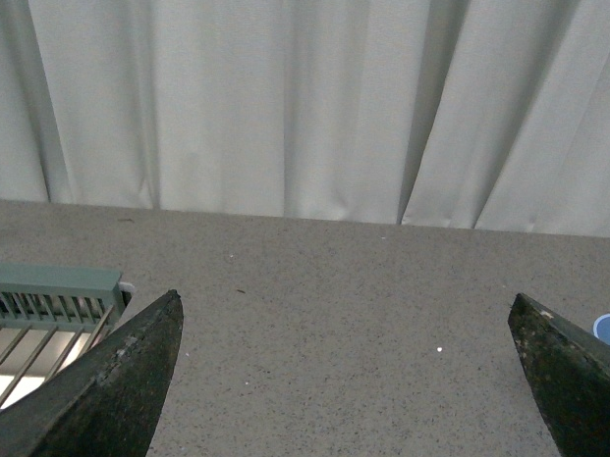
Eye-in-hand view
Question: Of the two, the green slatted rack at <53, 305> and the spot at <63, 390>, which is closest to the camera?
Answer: The spot at <63, 390>.

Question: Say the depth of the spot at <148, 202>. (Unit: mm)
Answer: 668 millimeters.

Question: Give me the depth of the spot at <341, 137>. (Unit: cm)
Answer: 58.0 centimeters.

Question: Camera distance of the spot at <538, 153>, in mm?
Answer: 565 millimeters.

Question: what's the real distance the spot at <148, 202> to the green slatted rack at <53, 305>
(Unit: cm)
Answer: 23.7 centimeters.

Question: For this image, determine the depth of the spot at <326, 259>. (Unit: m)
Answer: 0.566 meters.

